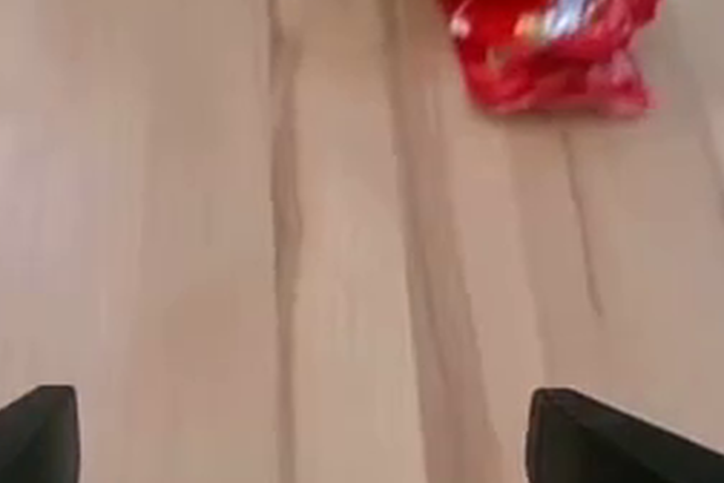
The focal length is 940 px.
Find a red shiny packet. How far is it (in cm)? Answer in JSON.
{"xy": [538, 44], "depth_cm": 37.5}
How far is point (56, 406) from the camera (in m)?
0.095
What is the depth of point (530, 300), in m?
0.338
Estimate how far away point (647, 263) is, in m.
0.354
